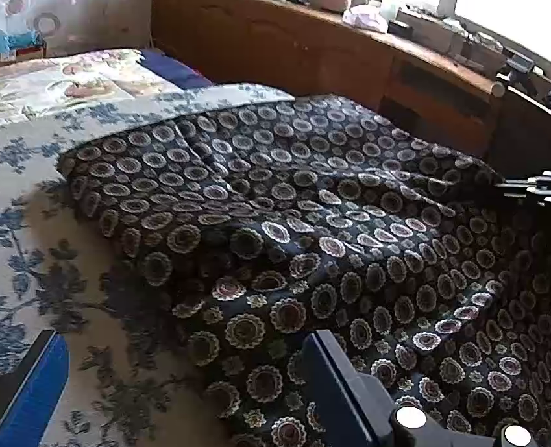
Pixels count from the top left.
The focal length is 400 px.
<question>What's the distance from my viewpoint to the surface at (161, 232), in millimeters?</question>
<answer>192 mm.</answer>
<question>closer to camera: the surface at (112, 167) or the surface at (243, 92)?</question>
<answer>The surface at (112, 167).</answer>
<question>What's the spatial distance between the surface at (243, 92) and the surface at (161, 232), in millimeters?</question>
<answer>308 mm.</answer>
<question>Does the surface at (98, 222) fall at a range of less than 110 mm from the camera? True or false?</question>
<answer>False.</answer>
<question>Given 300 mm, is the surface at (32, 194) nearer the camera than that? True or false?</question>
<answer>True.</answer>
<question>Say whether the surface at (111, 121) is located less than 700 mm from the camera that shot this. True or false?</question>
<answer>True.</answer>
<question>I'm wondering how far the surface at (111, 121) is from the surface at (91, 112). Give it in millimeters.</question>
<answer>28 mm.</answer>
<question>Give me the depth of the surface at (91, 112). Give it in millimeters.</question>
<answer>345 mm.</answer>
